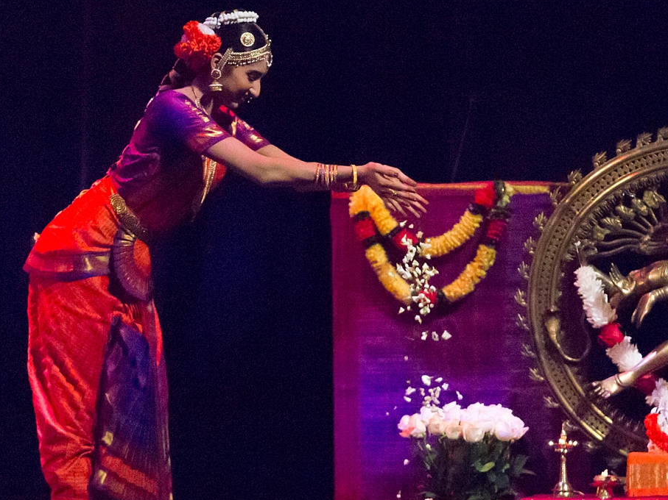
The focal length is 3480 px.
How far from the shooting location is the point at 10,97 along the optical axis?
50.9ft

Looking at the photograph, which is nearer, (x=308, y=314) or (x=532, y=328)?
(x=532, y=328)

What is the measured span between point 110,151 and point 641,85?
254 centimetres

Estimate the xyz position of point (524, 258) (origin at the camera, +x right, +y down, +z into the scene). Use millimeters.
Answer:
(644, 29, 11759)

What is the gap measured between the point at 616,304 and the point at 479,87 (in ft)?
7.67

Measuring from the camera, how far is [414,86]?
14429 mm

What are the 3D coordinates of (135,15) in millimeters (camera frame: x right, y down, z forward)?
(-846, -1002, 14882)

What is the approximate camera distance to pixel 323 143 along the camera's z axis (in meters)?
15.0

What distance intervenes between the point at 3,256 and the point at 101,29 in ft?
4.72

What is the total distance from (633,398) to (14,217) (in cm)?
369

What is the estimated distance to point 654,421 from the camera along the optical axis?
11.4m

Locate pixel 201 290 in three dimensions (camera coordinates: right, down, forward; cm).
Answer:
(-59, 18, 1543)

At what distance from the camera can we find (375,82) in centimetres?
1453

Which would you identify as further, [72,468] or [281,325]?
[281,325]

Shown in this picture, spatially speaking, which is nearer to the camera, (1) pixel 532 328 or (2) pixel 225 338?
(1) pixel 532 328

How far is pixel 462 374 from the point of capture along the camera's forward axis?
11775mm

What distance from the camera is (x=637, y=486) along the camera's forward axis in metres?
11.2

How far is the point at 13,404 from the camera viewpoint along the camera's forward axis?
52.6ft

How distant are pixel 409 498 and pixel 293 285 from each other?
3736 millimetres

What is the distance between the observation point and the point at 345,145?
14986mm

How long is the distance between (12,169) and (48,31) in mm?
709
